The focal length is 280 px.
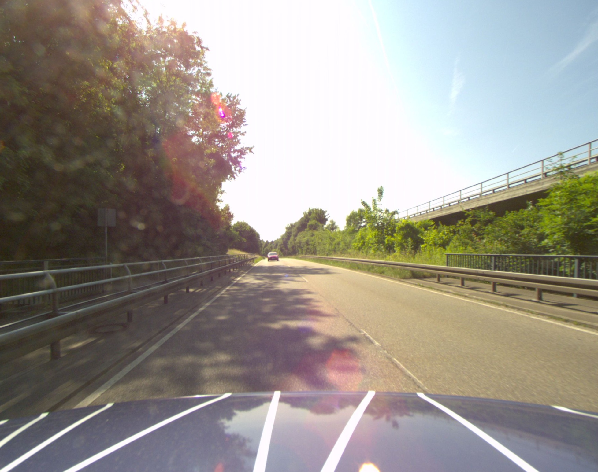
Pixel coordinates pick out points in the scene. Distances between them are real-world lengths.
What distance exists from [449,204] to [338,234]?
58.8ft

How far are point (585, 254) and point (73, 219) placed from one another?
56.9ft

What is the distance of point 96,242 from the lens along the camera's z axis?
567 inches

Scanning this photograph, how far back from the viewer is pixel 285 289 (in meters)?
11.3

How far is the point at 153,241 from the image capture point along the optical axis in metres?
16.9

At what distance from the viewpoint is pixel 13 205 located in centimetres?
869

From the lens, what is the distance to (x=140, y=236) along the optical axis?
687 inches

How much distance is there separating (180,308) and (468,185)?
23.4 metres

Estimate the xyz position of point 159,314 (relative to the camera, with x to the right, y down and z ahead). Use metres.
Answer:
(-3.61, 2.01, 6.79)

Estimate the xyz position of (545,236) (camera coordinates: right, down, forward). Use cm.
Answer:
(681, 4, 837)

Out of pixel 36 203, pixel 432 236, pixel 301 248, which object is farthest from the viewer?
pixel 301 248

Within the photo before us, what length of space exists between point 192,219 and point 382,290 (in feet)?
50.4

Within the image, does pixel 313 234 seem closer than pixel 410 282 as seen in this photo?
No

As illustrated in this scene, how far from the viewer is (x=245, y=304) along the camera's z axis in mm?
8521

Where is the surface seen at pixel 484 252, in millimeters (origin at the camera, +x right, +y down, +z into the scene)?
(6883, 645, 11050)

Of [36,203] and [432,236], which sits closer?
[36,203]

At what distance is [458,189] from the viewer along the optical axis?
960 inches

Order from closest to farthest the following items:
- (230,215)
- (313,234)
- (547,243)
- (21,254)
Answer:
(547,243) < (21,254) < (230,215) < (313,234)

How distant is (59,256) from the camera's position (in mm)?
12755

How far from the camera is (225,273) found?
1728 centimetres

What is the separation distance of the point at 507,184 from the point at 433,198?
28.6 ft

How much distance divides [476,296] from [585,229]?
307cm

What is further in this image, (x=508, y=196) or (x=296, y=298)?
(x=508, y=196)
